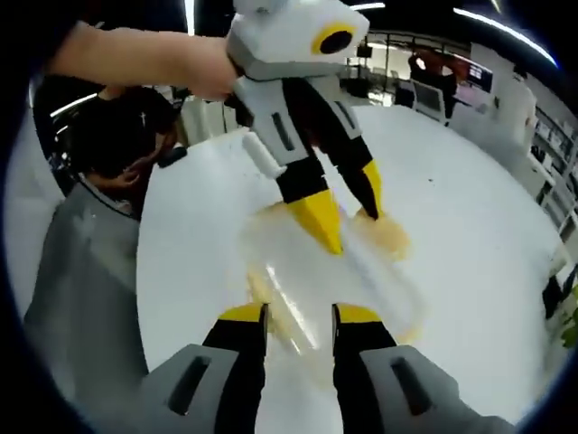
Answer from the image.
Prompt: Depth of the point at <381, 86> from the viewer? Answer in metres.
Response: 3.844 m

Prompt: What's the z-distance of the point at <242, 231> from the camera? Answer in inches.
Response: 10.8 in

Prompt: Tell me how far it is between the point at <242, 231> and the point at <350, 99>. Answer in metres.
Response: 4.631 m

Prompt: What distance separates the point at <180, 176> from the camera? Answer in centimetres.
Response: 39.7 cm

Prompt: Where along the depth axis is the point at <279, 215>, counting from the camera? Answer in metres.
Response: 0.289 m

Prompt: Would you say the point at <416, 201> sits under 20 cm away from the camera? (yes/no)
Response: no

